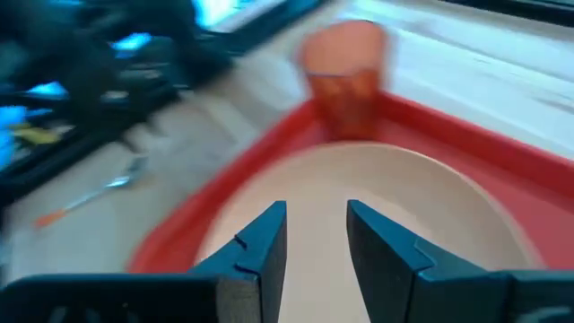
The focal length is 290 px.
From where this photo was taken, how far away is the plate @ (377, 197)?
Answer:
Roughly 0.27 meters.
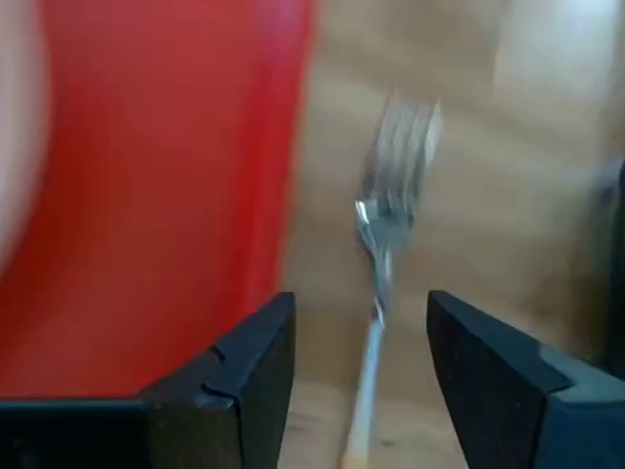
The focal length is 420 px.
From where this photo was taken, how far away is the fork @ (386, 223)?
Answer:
Roughly 0.19 meters.
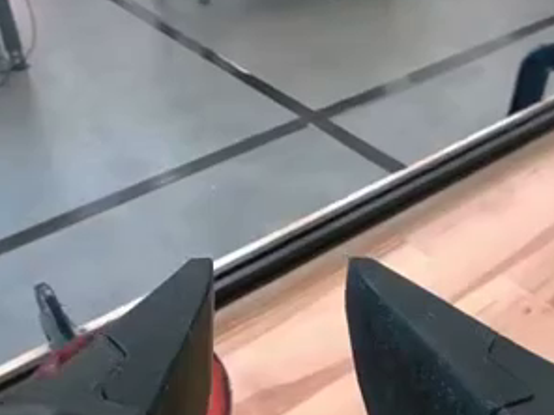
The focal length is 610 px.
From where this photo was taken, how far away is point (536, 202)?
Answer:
Roughly 0.54 meters.
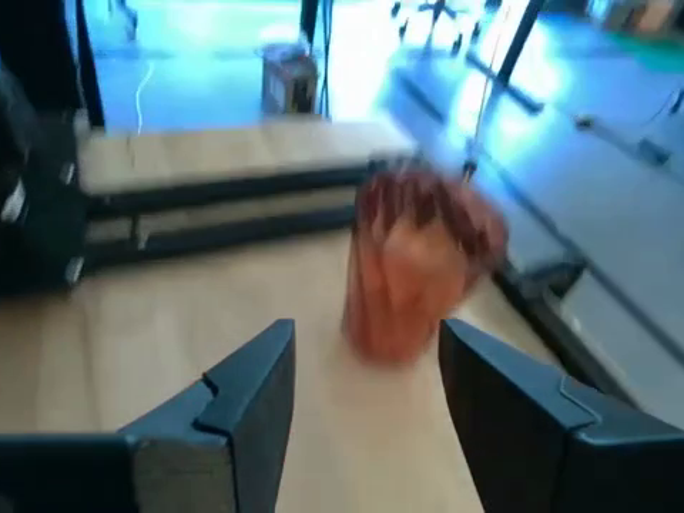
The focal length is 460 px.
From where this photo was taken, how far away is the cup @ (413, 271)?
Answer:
Roughly 0.26 meters.
